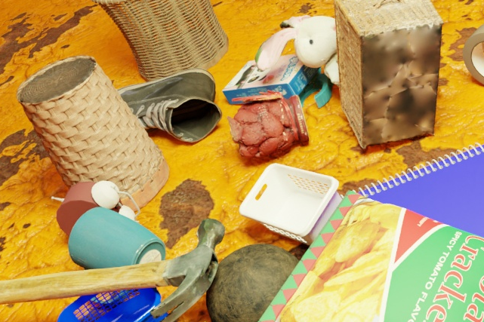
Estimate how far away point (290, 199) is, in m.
0.82
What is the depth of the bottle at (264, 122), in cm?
100.0
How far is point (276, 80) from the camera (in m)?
1.12
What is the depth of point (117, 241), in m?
0.83
